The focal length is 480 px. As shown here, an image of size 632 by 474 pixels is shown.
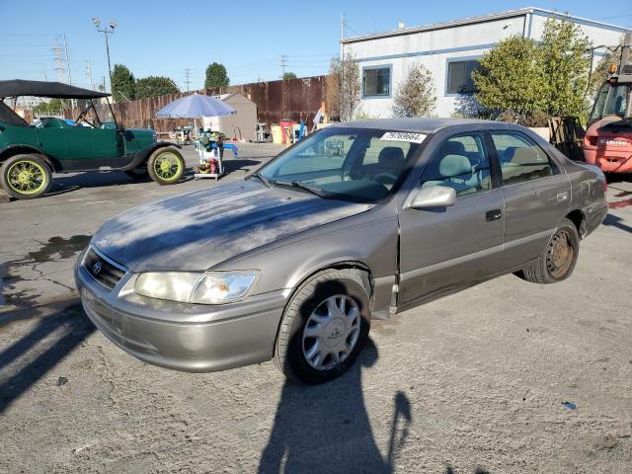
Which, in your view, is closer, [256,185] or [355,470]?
[355,470]

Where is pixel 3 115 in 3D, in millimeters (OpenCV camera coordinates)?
(-6021, -2349, 9156)

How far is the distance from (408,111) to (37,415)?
2130 centimetres

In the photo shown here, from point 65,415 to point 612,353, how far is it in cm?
347

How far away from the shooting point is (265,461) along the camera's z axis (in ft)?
7.38

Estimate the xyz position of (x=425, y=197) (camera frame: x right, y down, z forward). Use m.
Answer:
(0.70, -0.26, 3.04)

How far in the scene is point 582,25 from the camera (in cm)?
1920

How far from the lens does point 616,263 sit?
17.3ft

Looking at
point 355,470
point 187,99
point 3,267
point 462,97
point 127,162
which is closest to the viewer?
point 355,470

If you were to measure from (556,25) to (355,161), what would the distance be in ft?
54.4

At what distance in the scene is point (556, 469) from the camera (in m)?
2.20

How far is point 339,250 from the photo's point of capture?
2.77 meters

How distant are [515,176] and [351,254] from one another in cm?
187

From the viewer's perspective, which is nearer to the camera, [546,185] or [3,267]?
[546,185]

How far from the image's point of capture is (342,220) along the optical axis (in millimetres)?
2893

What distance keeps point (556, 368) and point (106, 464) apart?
2676 millimetres

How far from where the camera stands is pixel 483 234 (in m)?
3.55

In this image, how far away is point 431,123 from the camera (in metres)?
3.69

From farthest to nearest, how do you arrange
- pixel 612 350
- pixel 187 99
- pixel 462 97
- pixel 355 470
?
pixel 462 97
pixel 187 99
pixel 612 350
pixel 355 470

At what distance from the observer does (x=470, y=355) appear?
10.6 feet

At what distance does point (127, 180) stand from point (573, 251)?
10.9m

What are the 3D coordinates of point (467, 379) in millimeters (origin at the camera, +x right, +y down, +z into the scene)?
(934, 879, 2928)

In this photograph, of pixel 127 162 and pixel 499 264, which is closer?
pixel 499 264
